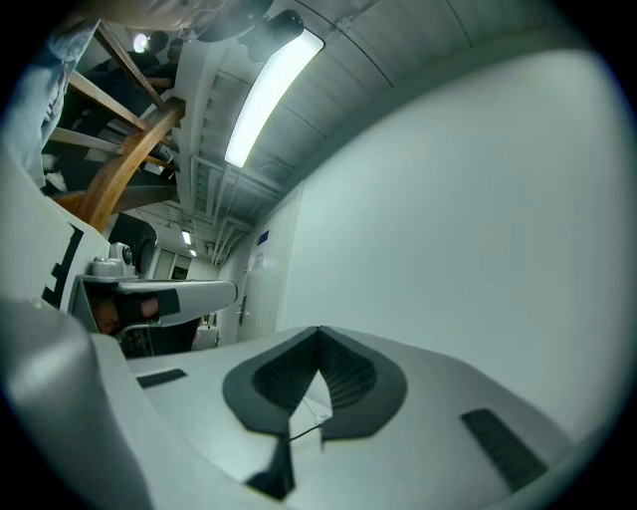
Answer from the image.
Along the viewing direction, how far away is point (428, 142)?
0.397 m
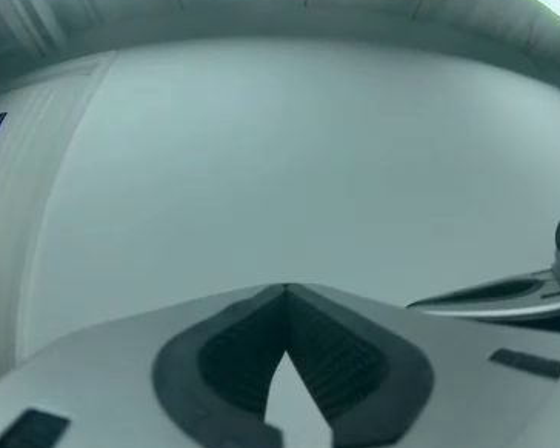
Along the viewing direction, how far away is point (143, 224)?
0.492 m
